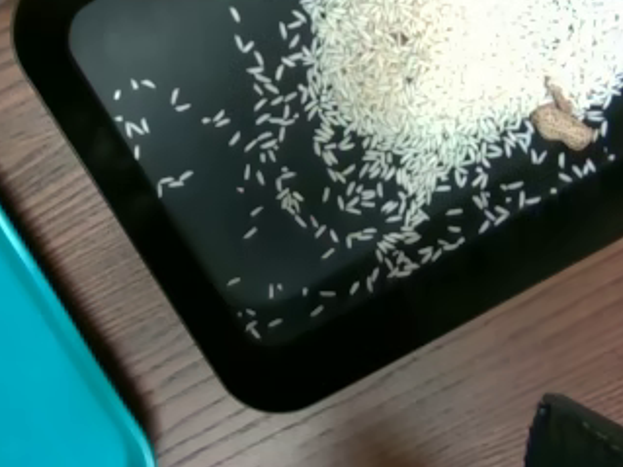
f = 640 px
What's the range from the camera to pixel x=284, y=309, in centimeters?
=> 28.0 cm
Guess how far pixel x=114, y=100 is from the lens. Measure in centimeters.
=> 24.6 cm
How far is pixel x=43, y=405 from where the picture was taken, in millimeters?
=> 275 mm
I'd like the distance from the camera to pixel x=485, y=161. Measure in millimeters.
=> 276 mm
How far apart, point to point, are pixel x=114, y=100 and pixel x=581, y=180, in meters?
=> 0.198 m
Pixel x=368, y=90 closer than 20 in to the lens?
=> Yes
